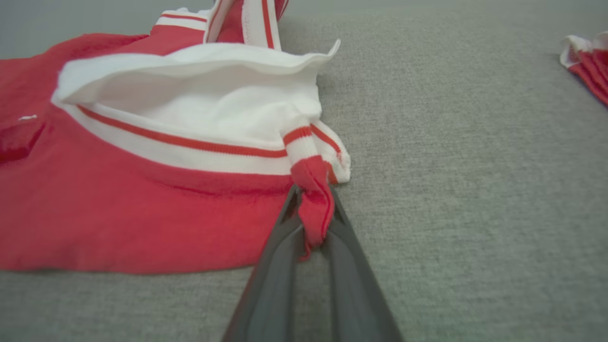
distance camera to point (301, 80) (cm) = 12.4
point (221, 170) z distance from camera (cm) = 9.9
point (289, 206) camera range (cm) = 8.6
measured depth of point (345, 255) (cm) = 6.6
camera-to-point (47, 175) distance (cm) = 10.7
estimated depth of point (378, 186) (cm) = 10.0
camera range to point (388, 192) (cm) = 9.8
